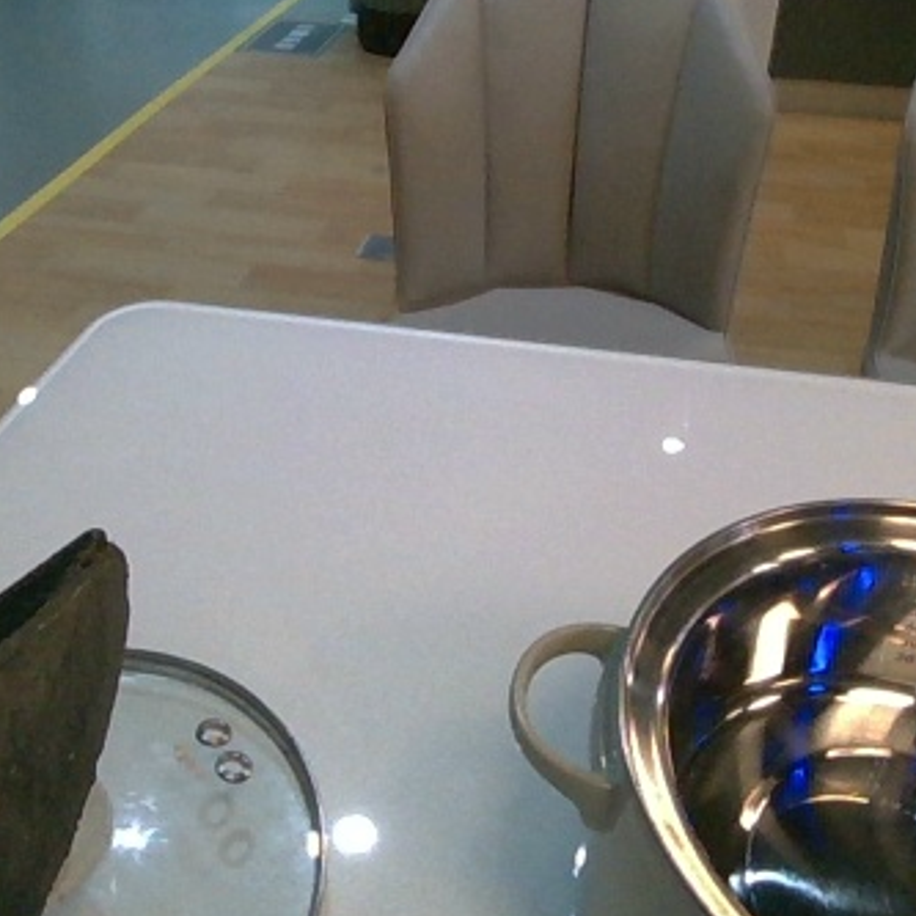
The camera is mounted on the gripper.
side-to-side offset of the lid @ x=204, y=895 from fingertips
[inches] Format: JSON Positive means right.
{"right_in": -4.7}
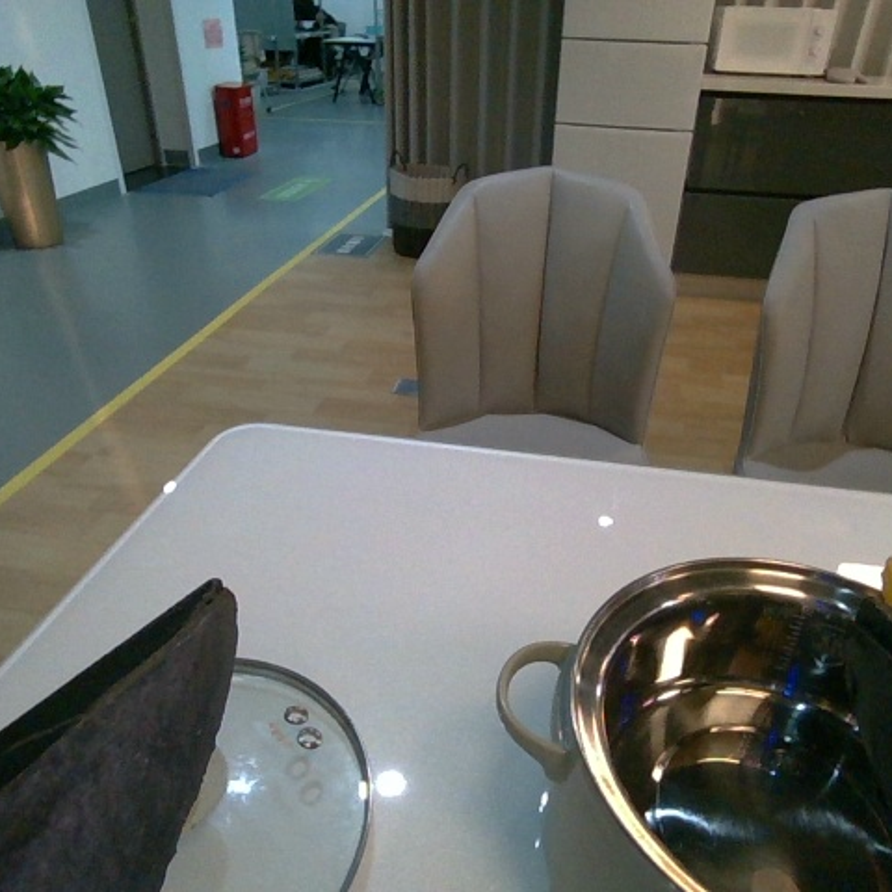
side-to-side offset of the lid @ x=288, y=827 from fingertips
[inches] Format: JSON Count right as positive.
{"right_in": -4.7}
